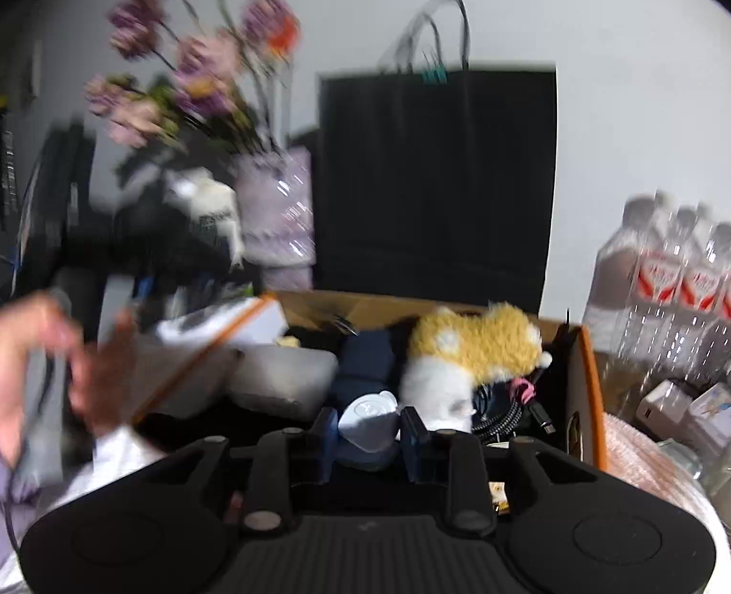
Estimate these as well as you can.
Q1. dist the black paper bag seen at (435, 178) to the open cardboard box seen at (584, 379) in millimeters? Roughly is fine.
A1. Approximately 225 millimeters

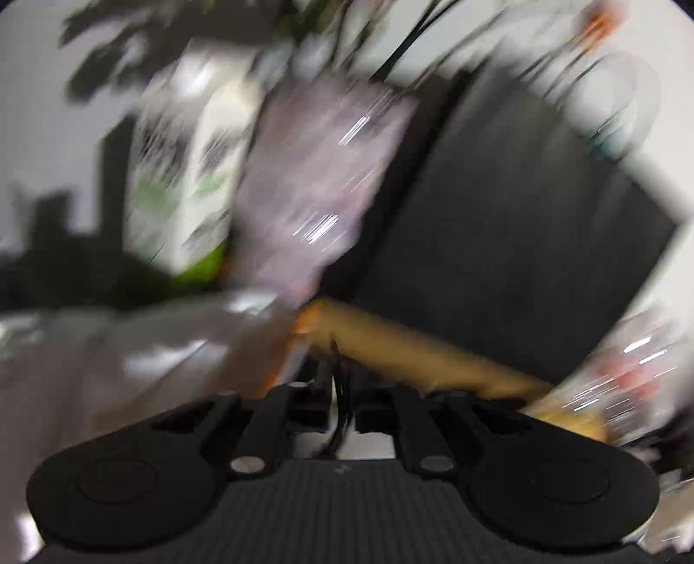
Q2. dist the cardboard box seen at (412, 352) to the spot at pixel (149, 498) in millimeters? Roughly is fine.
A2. Approximately 215 millimeters

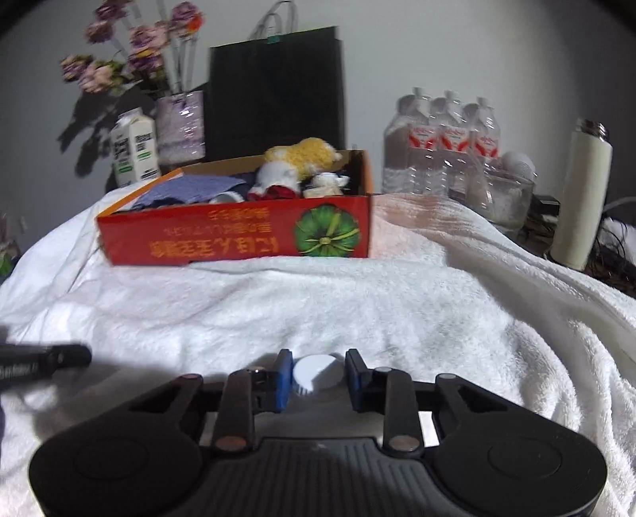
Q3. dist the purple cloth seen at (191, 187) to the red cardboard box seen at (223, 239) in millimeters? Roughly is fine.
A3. Approximately 101 millimeters

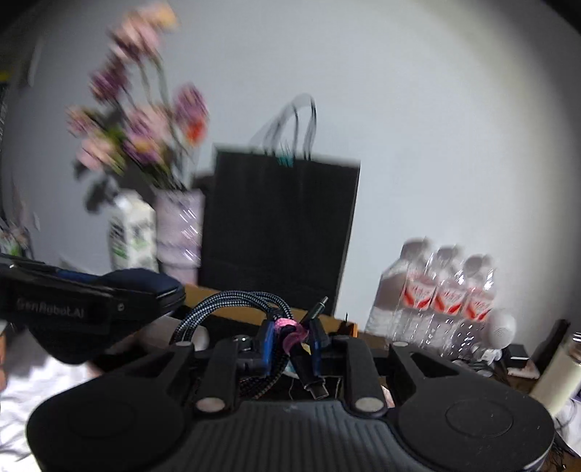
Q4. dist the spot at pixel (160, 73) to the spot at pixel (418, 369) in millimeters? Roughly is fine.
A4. Approximately 735 millimeters

